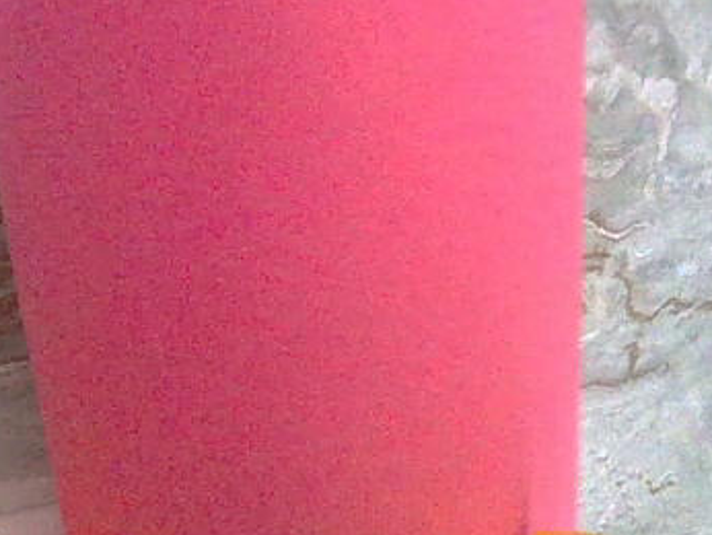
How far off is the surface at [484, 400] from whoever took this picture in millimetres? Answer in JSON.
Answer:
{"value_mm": 87}
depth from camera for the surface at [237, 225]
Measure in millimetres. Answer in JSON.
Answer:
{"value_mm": 72}
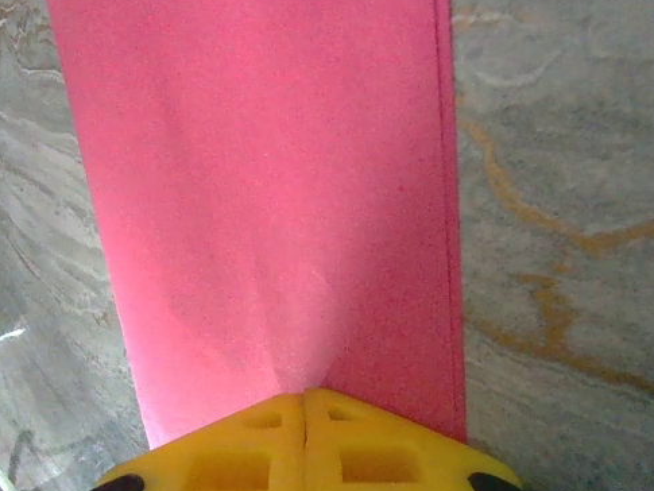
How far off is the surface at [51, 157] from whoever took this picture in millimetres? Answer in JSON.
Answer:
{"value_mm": 145}
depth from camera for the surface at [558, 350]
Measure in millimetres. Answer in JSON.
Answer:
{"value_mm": 61}
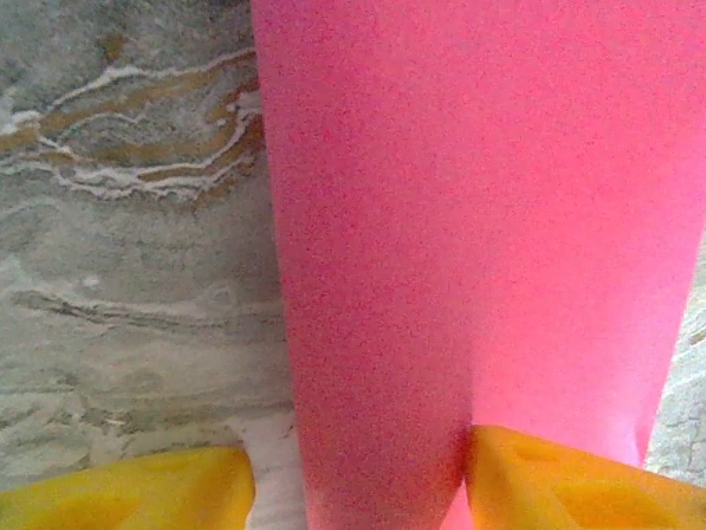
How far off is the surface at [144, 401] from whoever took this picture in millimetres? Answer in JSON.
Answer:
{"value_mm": 78}
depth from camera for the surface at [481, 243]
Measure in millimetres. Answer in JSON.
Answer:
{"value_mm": 86}
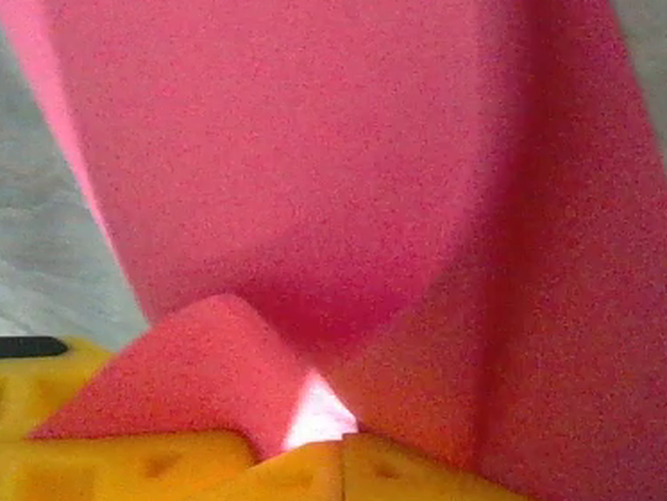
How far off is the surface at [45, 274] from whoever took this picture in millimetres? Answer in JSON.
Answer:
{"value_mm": 163}
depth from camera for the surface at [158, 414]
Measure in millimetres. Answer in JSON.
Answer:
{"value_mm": 105}
